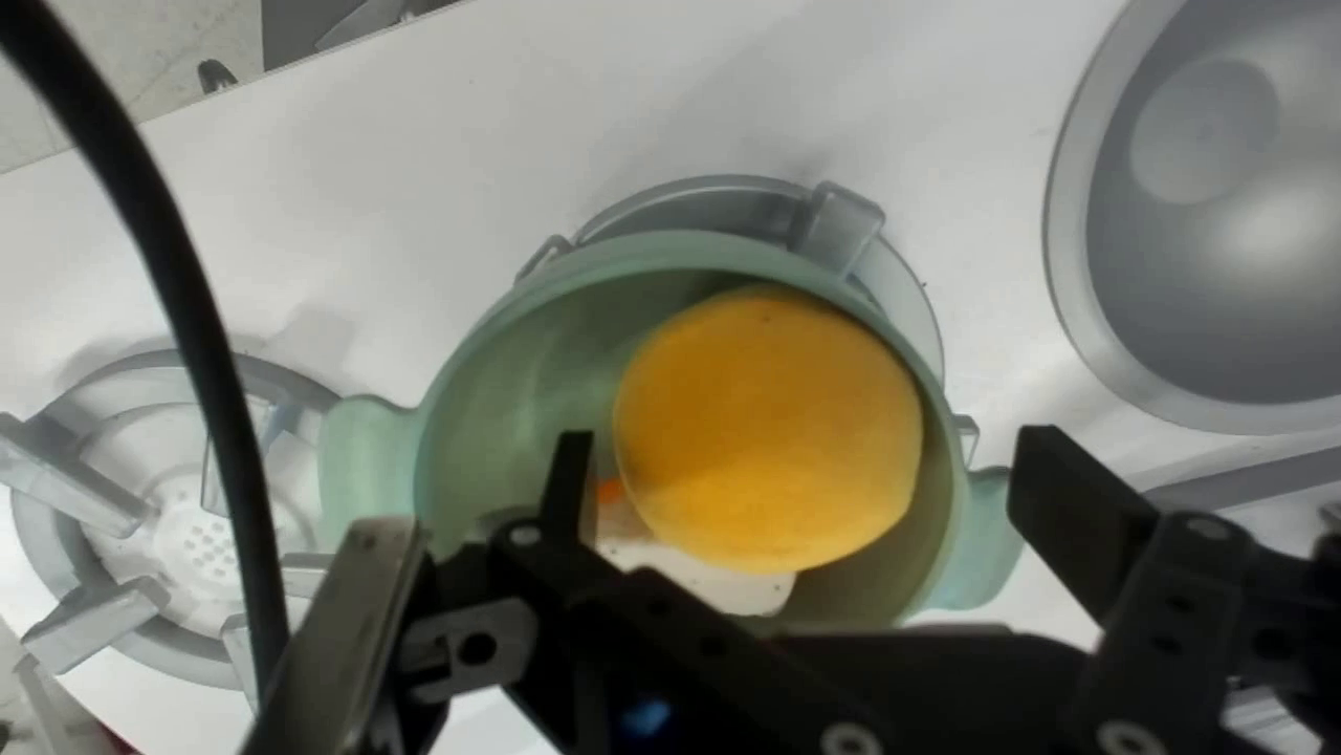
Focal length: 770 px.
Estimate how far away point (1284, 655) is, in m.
0.105
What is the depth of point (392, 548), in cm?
10.9
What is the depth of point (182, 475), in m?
0.239
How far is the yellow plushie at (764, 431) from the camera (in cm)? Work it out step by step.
Physical size ≈ 6.2 cm
Opposite edges: (623, 476), (915, 384)
Size in the image = sqrt((915 - 623)^2 + (476 - 384)^2) = 306 px
Depth = focal length * physical size / size in the image = 770 * 6.2 / 306 = 15.6 cm
